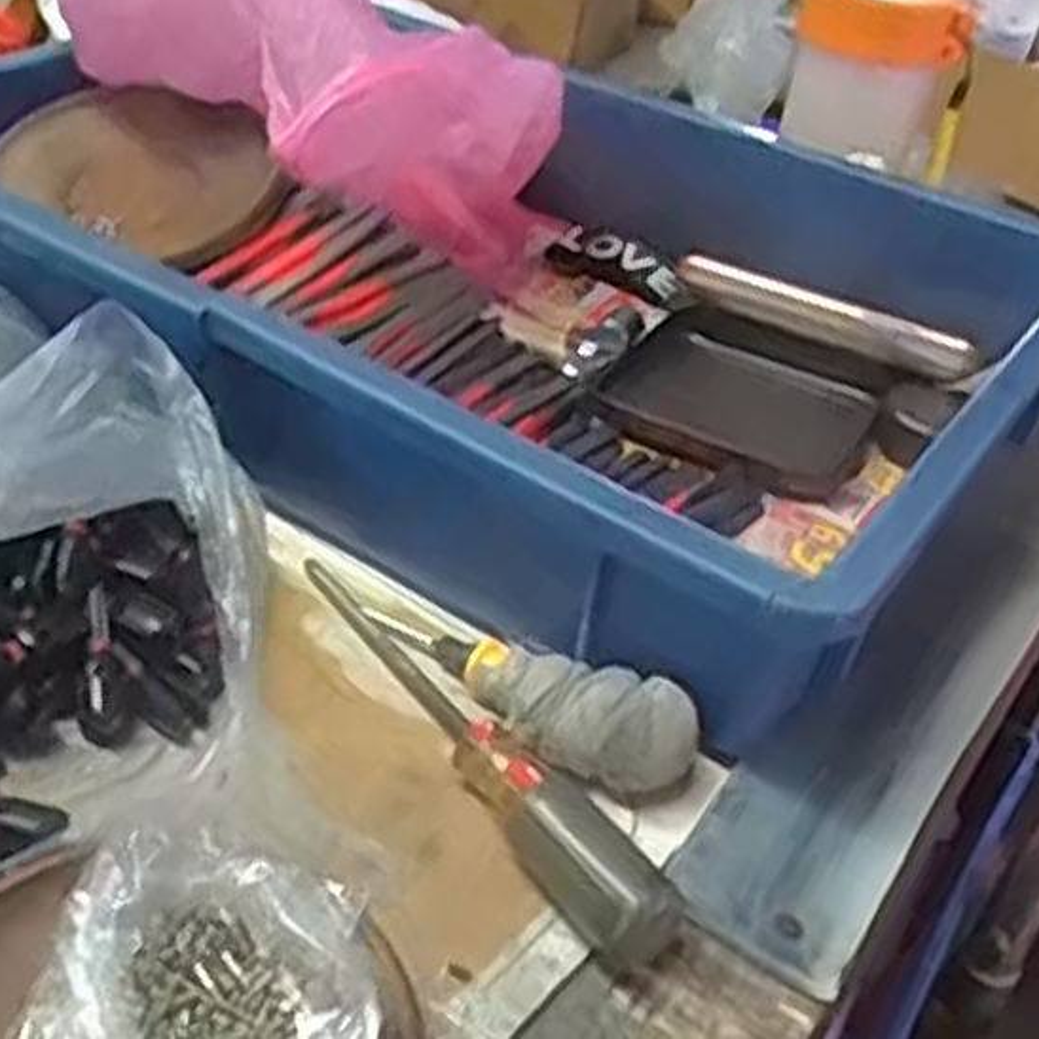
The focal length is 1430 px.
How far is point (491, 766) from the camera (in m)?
0.395
